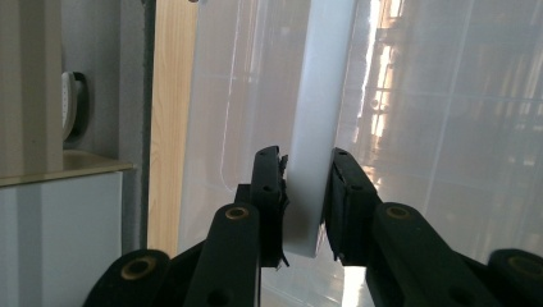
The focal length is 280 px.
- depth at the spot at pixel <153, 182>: 0.467 metres.
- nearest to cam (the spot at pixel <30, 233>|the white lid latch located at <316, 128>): The white lid latch located at <316, 128>.
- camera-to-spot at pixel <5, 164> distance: 1.036 metres.
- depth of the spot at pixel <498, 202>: 0.238 metres.
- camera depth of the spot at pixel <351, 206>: 0.081 metres.
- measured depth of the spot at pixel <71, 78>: 1.593 metres.
